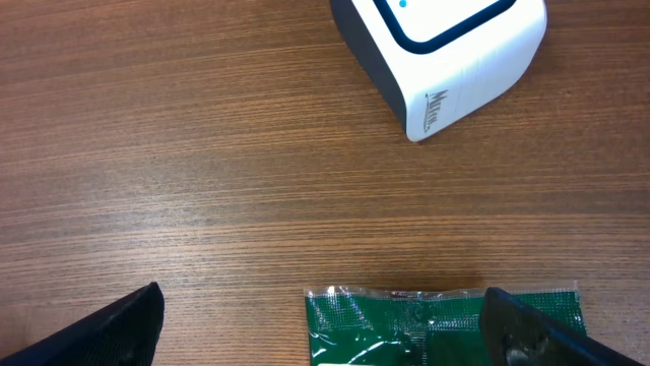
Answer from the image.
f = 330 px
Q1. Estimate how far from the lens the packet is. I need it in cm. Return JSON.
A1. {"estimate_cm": 18.4}

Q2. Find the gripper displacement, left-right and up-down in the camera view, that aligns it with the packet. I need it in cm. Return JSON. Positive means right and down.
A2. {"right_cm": 3.0, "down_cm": 7.9}

